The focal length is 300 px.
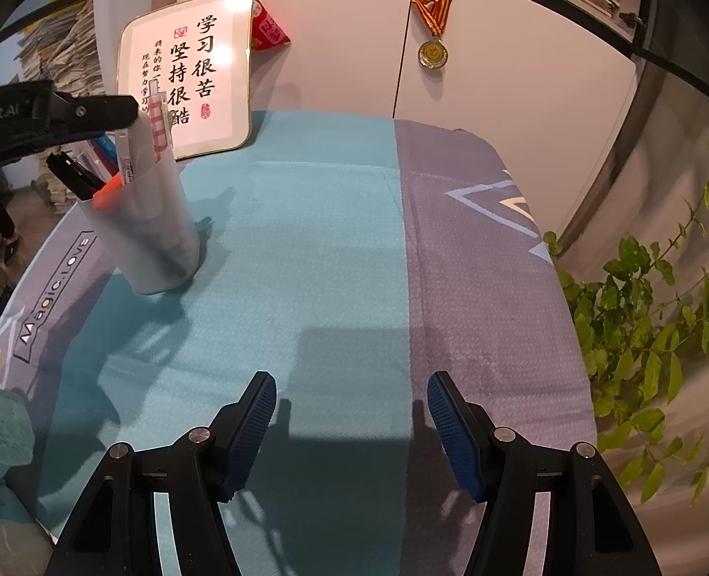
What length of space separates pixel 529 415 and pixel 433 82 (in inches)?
23.87

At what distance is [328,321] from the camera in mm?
189

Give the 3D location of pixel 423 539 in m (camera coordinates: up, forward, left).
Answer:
(-0.130, 0.110, -0.036)

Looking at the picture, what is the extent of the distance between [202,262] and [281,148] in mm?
194

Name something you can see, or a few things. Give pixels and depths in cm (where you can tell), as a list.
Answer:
- table cloth [476,259]: 23.7 cm
- leafy plant [645,317]
- cup [158,240]: 16.3 cm

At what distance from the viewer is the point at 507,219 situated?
0.912 ft

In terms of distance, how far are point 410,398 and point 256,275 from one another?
13.6 cm

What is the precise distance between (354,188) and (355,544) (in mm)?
288

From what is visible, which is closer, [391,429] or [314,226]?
[391,429]

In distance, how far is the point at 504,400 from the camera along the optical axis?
0.162m

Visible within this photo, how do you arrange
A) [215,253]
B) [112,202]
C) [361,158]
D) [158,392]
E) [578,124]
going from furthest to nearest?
[578,124], [361,158], [215,253], [158,392], [112,202]

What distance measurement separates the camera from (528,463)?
59 millimetres

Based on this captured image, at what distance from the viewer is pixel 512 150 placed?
562 mm

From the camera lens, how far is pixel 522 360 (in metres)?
0.181

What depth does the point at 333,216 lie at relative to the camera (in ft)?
0.831

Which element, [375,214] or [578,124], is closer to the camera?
[375,214]

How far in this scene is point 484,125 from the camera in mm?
536

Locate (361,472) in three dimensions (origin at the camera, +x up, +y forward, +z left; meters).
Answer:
(-0.096, 0.134, -0.004)
